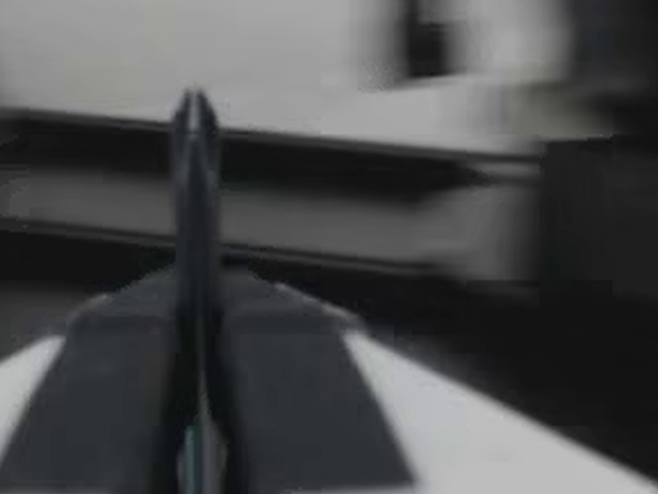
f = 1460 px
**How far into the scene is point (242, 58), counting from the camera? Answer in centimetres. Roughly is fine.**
93 centimetres, roughly.

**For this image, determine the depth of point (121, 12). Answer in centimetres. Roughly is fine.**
I'd say 91 centimetres.

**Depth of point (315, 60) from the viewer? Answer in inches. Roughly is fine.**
About 37 inches.

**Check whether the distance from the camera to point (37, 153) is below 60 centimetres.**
No.

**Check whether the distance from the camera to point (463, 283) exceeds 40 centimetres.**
Yes.

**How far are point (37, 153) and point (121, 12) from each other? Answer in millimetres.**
roughly 109 millimetres

